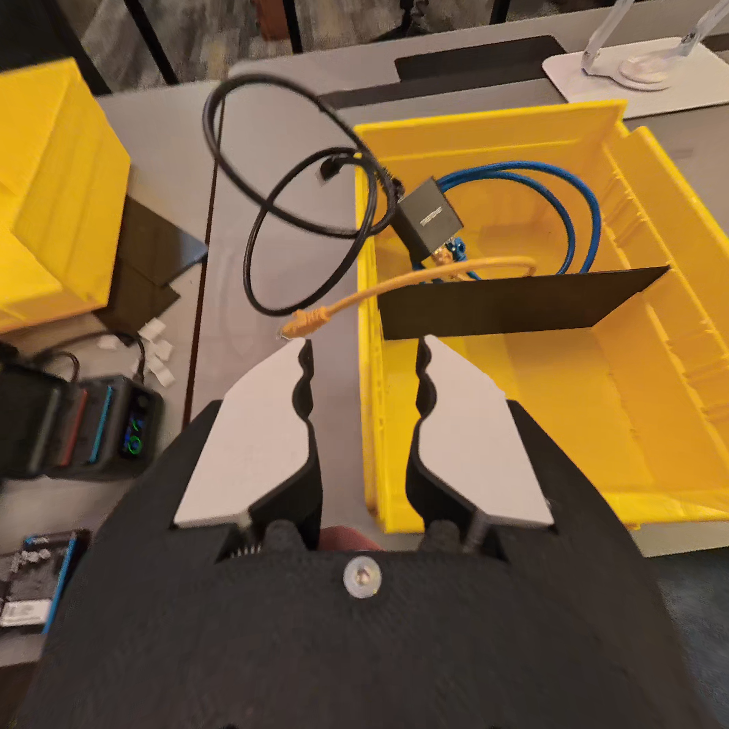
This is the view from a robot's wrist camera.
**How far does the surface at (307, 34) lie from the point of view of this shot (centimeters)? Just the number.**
205.9

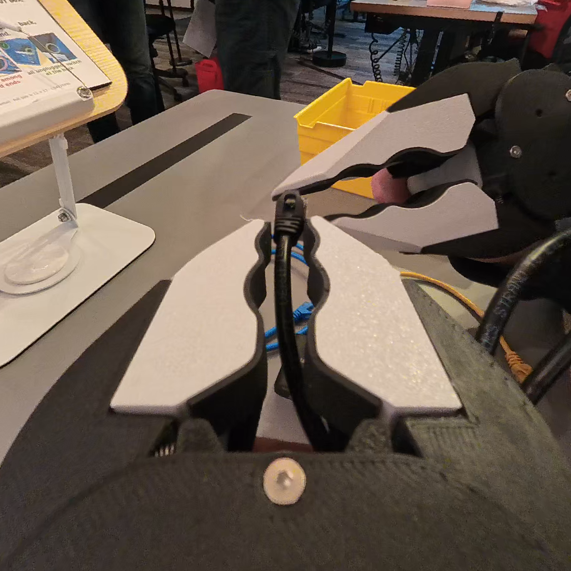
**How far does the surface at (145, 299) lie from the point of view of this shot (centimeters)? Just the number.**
8.9

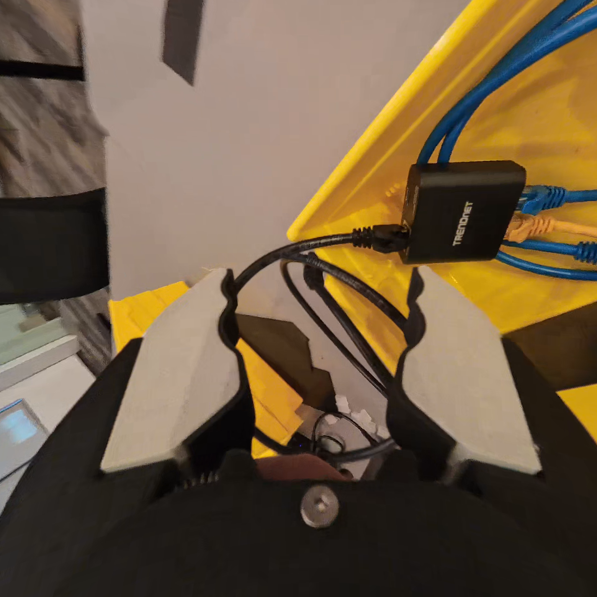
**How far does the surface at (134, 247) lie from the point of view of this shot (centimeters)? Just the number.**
54.8

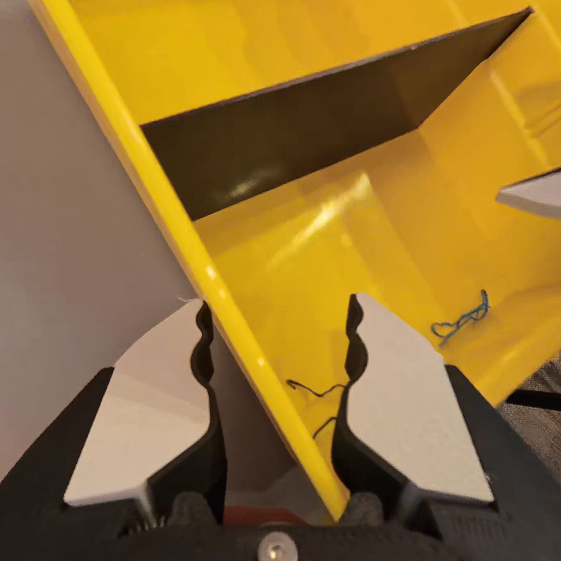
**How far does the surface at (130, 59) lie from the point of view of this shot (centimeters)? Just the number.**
19.3

